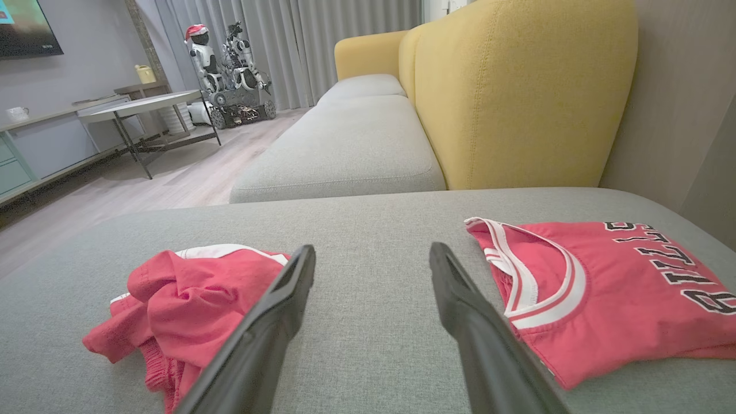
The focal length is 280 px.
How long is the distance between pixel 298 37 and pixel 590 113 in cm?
370.1

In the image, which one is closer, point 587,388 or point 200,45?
point 587,388

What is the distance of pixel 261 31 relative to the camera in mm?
3292

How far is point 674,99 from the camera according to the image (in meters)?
0.440

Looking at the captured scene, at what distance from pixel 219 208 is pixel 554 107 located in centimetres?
66.3

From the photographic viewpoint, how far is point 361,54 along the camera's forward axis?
8.647ft

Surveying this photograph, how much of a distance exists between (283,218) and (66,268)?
349mm

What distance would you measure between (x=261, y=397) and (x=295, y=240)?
1.120 ft

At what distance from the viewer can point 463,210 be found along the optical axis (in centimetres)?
42.8

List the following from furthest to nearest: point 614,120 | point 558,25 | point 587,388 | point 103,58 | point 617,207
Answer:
point 103,58 > point 614,120 > point 558,25 > point 617,207 > point 587,388

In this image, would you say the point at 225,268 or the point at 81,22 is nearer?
the point at 225,268

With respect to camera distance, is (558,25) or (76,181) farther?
(76,181)

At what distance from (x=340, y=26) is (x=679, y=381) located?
13.038 ft

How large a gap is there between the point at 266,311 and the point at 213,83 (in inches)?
159.08

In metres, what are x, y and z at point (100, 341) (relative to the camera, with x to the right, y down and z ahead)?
(-0.225, 0.094, 0.228)

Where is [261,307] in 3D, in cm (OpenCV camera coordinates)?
(-3.1, 2.2, 8.1)

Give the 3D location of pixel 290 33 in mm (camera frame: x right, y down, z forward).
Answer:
(-927, -2326, 3297)

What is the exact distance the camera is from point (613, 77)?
0.485m

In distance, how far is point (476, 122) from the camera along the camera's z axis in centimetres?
56.2

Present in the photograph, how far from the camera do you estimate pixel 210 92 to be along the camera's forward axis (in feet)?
10.377

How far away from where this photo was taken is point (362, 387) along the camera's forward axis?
0.744ft

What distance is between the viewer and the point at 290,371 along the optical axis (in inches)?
9.56

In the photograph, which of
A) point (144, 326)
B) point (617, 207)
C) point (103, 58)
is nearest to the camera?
point (144, 326)
